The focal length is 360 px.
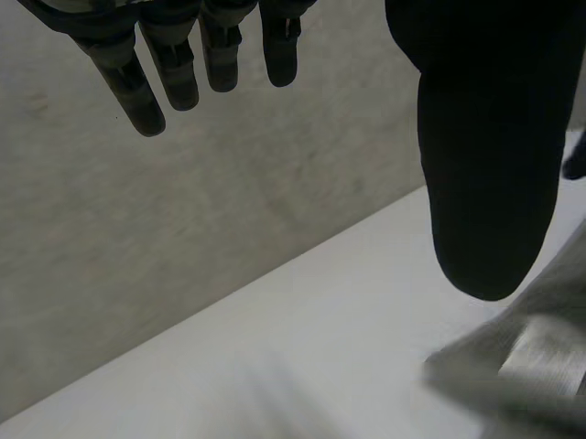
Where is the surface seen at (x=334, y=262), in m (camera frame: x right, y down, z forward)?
(0.068, 0.066, 0.602)

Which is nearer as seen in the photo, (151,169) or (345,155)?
(151,169)

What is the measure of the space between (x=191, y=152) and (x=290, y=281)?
28.0 cm

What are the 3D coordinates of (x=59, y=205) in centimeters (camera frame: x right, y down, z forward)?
(-36.1, -2.7, 55.0)

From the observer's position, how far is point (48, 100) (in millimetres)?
536

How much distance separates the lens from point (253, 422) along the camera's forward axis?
32.4 cm

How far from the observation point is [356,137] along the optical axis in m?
0.752

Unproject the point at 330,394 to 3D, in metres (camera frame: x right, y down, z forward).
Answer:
(0.033, 0.153, 0.317)

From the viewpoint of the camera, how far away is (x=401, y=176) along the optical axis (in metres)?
0.804

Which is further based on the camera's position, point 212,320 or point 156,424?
point 212,320

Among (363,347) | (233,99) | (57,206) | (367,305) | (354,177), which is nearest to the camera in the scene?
(363,347)

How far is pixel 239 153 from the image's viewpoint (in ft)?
2.152

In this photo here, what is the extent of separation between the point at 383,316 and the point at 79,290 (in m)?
0.473

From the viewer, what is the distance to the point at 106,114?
56.7cm

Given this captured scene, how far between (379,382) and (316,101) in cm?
55.4

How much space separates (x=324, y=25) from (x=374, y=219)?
1.313 feet

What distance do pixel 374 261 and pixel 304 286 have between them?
114 millimetres

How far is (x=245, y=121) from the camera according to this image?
0.657 meters

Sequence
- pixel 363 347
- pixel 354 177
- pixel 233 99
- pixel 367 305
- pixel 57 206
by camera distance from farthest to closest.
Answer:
1. pixel 354 177
2. pixel 233 99
3. pixel 57 206
4. pixel 367 305
5. pixel 363 347

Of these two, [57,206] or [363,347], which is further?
[57,206]

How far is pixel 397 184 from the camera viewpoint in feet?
2.630

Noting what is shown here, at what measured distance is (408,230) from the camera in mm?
602

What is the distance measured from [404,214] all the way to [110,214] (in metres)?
0.519
